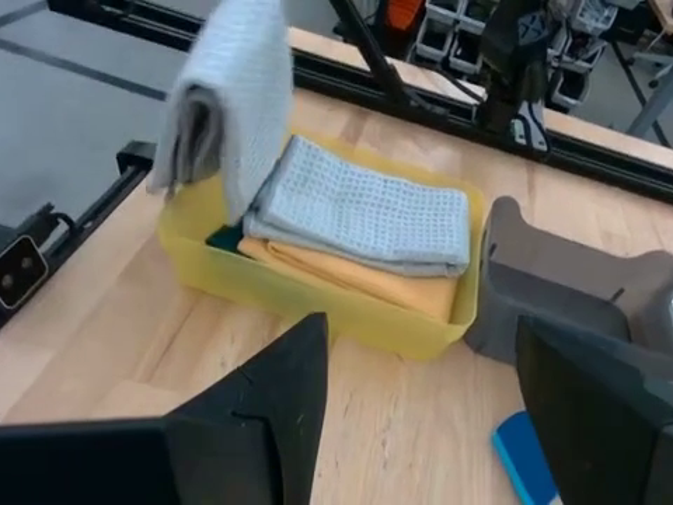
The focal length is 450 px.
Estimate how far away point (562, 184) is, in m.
0.63
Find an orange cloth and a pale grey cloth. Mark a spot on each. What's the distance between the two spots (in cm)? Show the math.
Orange cloth: pixel (419, 293), depth ≈ 38.5 cm
Pale grey cloth: pixel (340, 209), depth ≈ 40.4 cm
Gap in the image plane ≈ 10.1 cm
Depth gap = 40.4 - 38.5 = 1.9 cm
Straight-line distance = √(gap in the image plane² + depth gap²) = √(10.1² + 1.9²) = 10.3 cm
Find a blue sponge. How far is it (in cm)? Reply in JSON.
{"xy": [516, 443], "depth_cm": 33.9}
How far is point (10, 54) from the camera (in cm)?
183.9
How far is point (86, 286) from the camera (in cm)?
35.6
